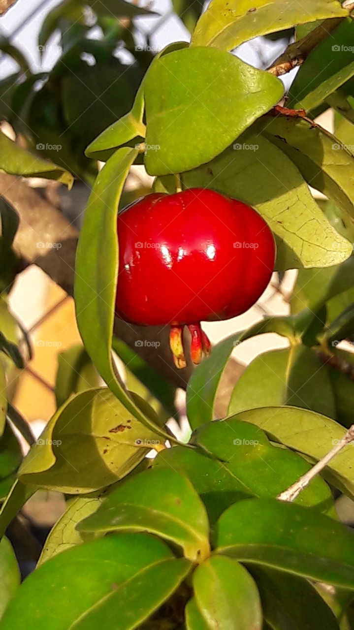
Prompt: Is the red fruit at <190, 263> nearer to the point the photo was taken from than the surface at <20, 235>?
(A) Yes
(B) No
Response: A

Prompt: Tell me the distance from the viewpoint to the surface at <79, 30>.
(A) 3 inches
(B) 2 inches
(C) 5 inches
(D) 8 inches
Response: D

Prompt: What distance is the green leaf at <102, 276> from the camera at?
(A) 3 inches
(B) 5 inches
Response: B

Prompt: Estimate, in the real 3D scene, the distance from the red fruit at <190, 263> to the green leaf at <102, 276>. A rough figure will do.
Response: 1 inch

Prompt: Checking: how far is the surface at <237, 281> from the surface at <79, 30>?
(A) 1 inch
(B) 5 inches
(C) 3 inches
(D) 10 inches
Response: C

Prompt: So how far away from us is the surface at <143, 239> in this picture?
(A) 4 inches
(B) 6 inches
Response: B

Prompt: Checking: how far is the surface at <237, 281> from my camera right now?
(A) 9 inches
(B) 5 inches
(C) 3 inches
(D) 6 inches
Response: D

